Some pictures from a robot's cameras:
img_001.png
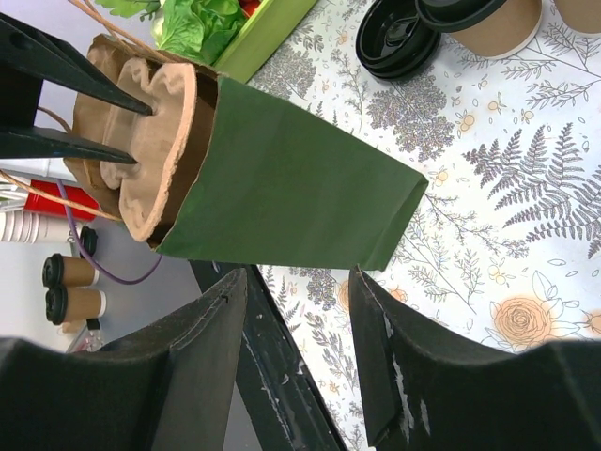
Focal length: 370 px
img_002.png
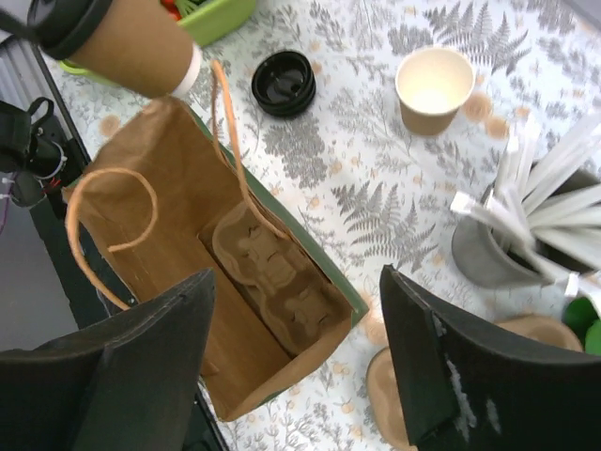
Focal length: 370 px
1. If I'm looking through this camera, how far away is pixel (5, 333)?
~58.1 cm
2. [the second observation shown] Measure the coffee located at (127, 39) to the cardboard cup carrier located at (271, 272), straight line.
~29.3 cm
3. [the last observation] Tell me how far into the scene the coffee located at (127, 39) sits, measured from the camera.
~25.6 cm
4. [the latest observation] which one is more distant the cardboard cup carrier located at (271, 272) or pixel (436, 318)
the cardboard cup carrier located at (271, 272)
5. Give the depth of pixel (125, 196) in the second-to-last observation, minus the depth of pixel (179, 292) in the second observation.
14.1 cm
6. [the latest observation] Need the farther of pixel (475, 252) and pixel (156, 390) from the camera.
pixel (475, 252)
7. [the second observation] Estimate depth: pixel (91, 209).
~29.3 cm
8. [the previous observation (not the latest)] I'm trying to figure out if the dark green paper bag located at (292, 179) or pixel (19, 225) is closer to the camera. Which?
the dark green paper bag located at (292, 179)
